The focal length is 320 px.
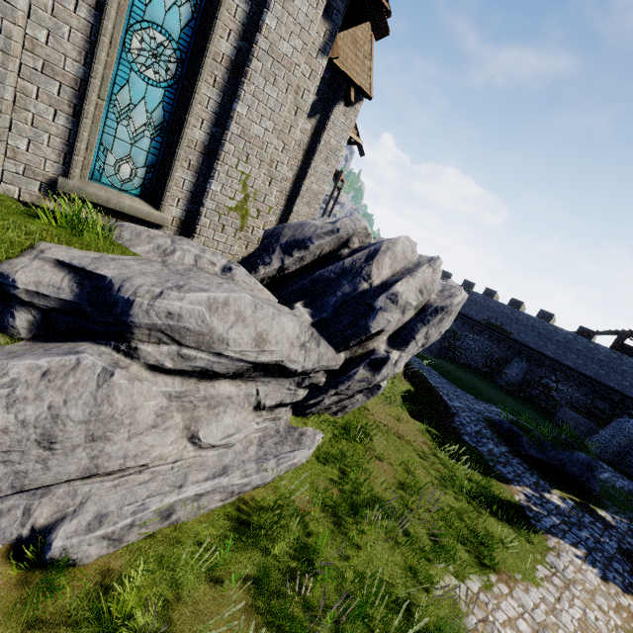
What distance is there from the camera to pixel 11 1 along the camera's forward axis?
4066mm

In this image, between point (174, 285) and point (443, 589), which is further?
point (443, 589)

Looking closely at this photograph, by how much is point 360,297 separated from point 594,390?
27.9 meters

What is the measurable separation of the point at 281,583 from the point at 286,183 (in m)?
10.1

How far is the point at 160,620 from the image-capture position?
158 inches

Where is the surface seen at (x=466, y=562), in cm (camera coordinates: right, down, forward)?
(361, 593, 763)

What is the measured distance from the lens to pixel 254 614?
4.57 meters

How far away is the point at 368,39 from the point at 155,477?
13414 mm

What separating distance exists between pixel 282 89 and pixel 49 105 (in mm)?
3835

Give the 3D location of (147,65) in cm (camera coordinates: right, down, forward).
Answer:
(-282, -419, 529)

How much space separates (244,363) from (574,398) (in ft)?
101

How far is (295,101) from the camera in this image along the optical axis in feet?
21.5

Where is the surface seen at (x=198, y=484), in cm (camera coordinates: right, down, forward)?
(-184, 262, 494)

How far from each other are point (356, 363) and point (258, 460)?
3.20 m

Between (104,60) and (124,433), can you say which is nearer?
(124,433)

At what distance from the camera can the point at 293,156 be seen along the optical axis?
10.1 m

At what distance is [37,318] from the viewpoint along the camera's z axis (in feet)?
14.0

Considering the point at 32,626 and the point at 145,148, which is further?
the point at 145,148

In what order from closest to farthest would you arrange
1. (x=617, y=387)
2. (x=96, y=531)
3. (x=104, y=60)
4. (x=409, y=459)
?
(x=96, y=531)
(x=104, y=60)
(x=409, y=459)
(x=617, y=387)

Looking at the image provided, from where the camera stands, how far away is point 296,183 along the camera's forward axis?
34.5 ft

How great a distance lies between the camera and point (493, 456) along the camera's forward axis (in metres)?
13.5

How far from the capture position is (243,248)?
7367 mm

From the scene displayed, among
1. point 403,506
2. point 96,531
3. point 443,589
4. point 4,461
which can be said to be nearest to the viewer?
point 4,461
